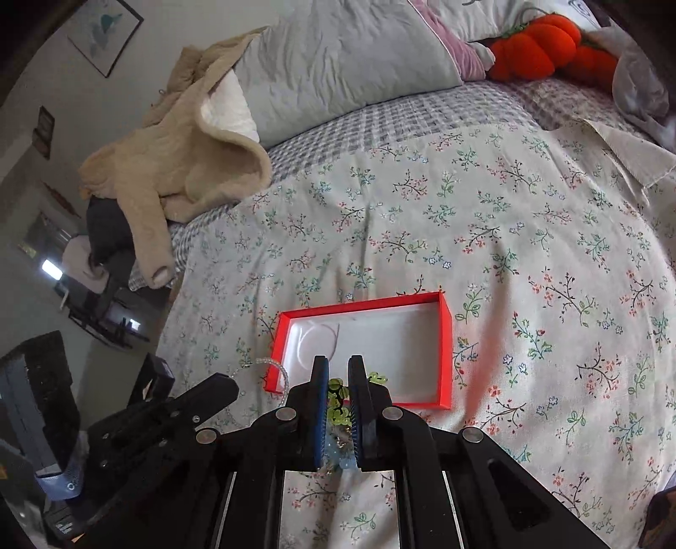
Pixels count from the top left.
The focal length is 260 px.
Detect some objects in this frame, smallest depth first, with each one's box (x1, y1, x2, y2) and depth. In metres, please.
- red box: [264, 292, 453, 409], 0.227 m
- beige fleece jacket: [79, 31, 271, 288], 0.762 m

